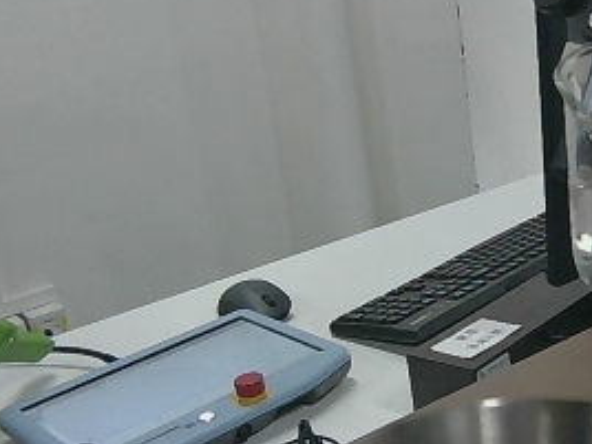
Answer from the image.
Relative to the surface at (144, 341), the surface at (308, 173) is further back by 1.60 m.
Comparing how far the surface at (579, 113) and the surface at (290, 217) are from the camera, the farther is the surface at (290, 217).
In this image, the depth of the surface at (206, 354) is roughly 1.13 m.
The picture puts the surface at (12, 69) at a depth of 2.53 m.
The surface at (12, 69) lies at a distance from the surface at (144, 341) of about 1.45 m.
